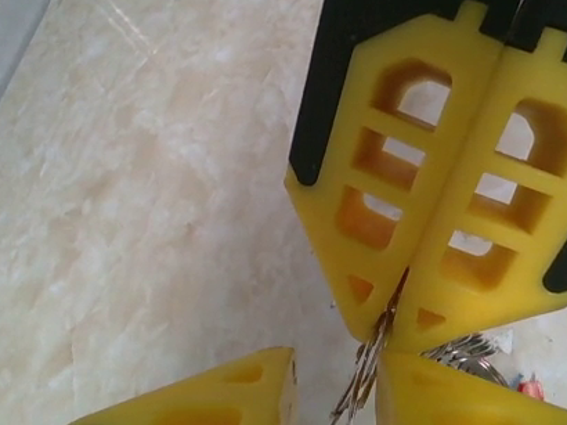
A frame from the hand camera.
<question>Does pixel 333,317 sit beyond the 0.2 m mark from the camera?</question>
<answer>yes</answer>
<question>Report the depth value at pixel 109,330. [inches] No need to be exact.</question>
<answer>18 in</answer>
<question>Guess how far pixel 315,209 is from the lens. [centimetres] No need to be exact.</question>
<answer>9 cm</answer>
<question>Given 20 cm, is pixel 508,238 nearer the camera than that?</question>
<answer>yes</answer>
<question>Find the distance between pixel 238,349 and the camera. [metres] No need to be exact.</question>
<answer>0.41 m</answer>
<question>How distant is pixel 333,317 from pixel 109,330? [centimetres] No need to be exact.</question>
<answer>20 cm</answer>
